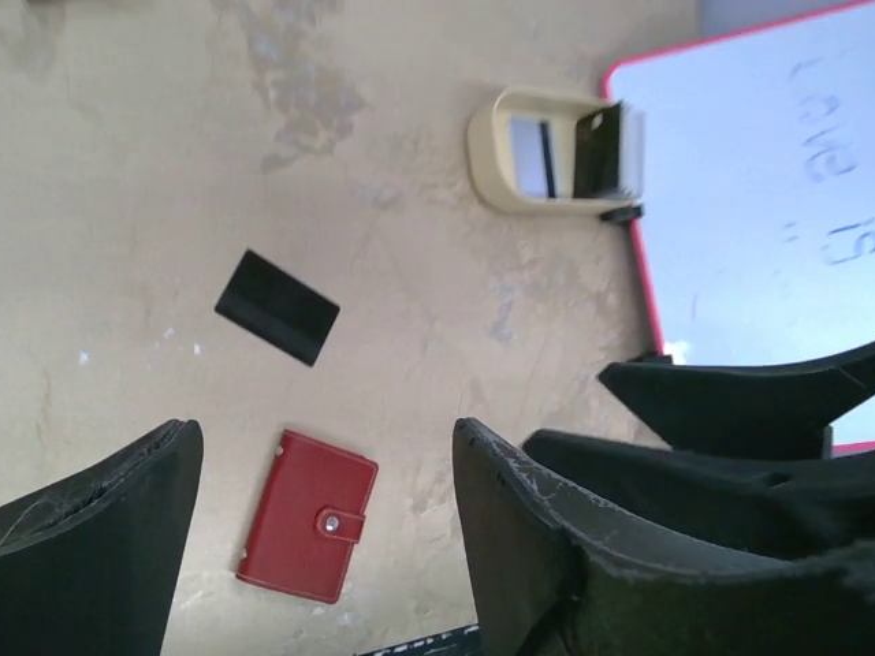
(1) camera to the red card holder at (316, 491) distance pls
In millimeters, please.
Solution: 415
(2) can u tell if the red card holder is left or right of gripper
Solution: left
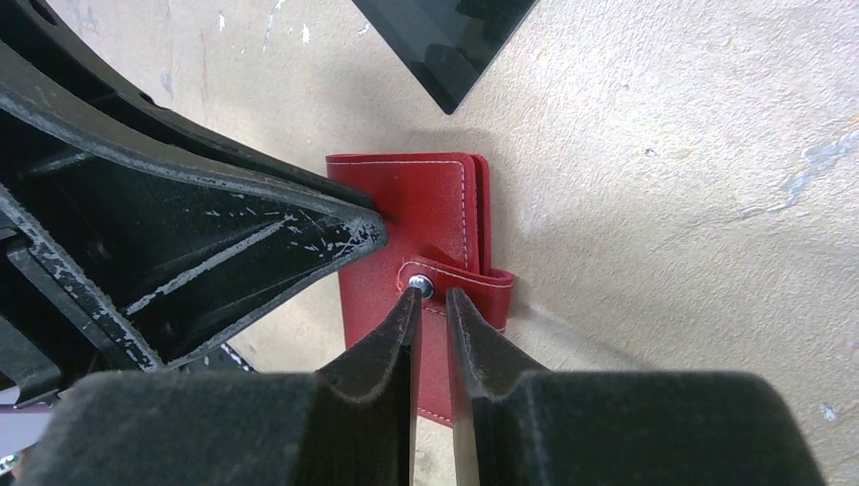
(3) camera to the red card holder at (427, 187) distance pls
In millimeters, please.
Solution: 149
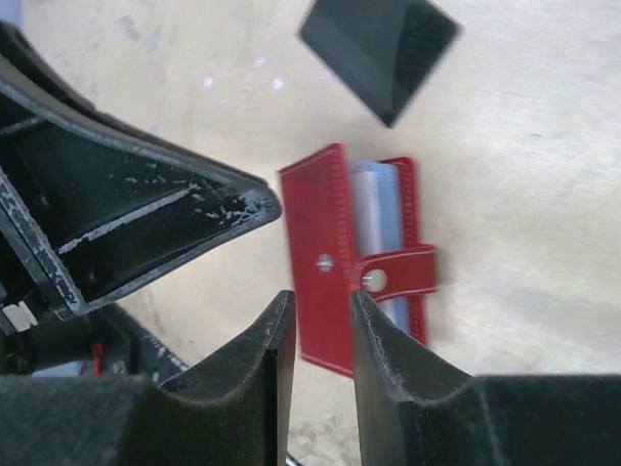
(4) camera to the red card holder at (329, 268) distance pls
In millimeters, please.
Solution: 201
